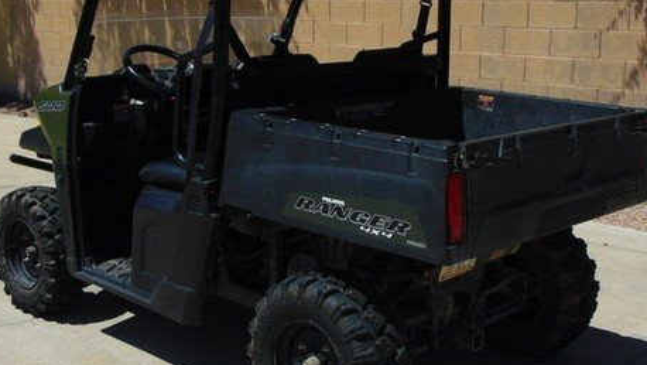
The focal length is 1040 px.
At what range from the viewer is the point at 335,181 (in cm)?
389

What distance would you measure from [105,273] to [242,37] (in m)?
1.34

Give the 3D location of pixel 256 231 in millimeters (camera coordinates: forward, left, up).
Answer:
(4399, 285, -207)

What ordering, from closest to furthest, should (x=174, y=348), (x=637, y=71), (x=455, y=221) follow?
(x=455, y=221)
(x=174, y=348)
(x=637, y=71)

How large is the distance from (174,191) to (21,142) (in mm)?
1626

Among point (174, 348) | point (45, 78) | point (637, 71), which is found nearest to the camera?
point (174, 348)

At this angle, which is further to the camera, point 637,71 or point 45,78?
point 45,78

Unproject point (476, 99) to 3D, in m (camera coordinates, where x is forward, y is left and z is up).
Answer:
(5.14, -0.76, 0.41)

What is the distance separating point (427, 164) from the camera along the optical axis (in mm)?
3594

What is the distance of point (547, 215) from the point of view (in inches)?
158

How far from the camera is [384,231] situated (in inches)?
147

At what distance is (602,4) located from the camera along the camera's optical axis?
7.92 m

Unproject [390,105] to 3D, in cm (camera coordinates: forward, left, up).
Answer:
(501, -32, 37)

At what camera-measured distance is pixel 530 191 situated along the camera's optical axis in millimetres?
3925

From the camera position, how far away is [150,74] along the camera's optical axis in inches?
201

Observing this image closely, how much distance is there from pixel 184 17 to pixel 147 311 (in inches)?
63.8

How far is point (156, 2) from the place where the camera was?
18.0ft

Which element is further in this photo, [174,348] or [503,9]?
[503,9]

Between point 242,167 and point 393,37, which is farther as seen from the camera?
point 393,37

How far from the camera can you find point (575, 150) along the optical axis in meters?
4.14

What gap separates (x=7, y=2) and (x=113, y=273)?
1030cm

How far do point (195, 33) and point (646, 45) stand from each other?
4013 mm

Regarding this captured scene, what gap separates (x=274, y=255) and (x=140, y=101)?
1.20 metres
